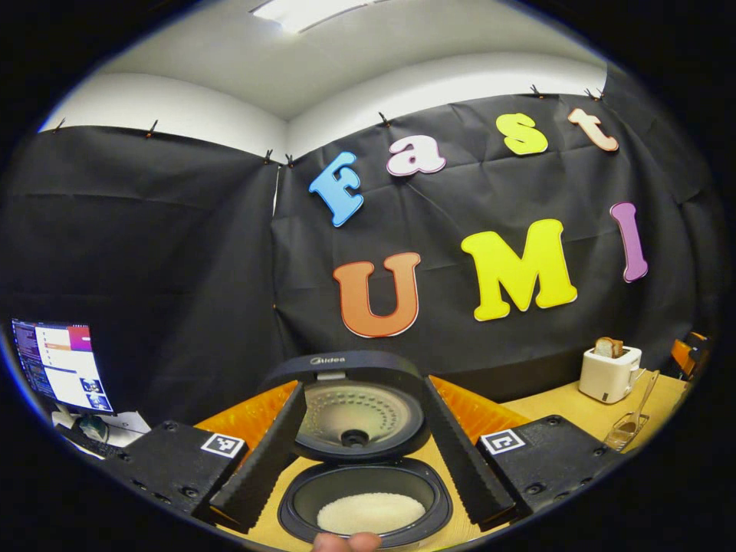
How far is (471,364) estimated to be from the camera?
647 mm

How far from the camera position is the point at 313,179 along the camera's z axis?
104.3 centimetres

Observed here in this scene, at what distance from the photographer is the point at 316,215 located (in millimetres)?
1015

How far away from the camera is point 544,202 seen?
22.57 inches

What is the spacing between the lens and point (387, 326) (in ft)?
2.58

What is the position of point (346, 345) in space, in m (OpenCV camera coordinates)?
(-0.078, 0.281, 0.835)

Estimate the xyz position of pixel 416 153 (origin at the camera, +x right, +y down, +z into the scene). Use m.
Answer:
(0.186, -0.529, 0.810)

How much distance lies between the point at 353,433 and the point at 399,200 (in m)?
0.81

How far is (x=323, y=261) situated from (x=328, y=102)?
1718 millimetres

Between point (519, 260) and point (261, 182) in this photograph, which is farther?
point (261, 182)

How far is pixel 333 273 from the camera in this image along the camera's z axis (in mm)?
920

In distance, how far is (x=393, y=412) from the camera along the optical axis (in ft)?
0.84

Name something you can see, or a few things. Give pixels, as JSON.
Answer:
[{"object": "rice cooker", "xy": [365, 502]}]

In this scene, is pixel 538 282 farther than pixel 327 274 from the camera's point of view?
No

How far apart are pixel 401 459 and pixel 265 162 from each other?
1.39m

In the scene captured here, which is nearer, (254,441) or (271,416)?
(254,441)

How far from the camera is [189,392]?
58.2cm

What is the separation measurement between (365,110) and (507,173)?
129.5 cm
